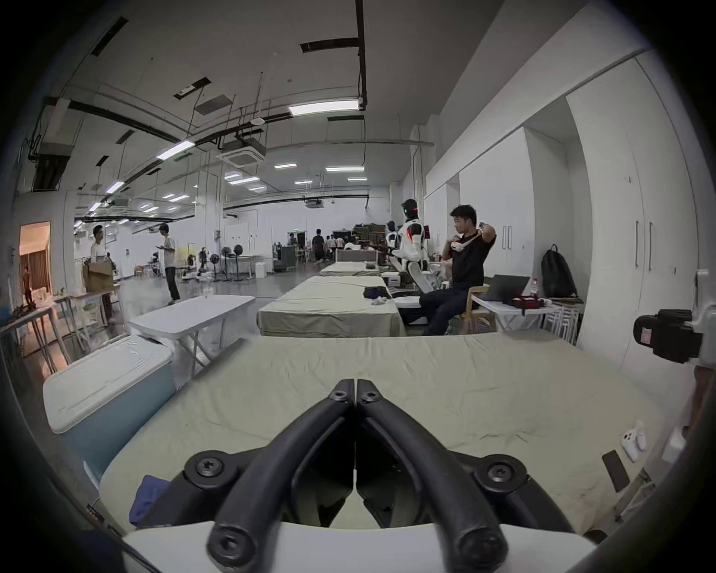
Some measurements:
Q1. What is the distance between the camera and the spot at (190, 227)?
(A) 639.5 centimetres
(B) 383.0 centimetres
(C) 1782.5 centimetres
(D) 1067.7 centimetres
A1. A

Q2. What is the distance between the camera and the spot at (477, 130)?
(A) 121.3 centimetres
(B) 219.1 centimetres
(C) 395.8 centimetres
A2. B

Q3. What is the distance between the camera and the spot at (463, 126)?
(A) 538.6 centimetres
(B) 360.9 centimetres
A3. B

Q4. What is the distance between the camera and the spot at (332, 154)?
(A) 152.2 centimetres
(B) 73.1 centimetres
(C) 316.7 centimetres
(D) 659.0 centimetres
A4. D

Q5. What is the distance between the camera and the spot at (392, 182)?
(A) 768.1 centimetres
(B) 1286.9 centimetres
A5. A

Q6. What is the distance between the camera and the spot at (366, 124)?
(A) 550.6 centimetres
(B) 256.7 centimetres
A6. A

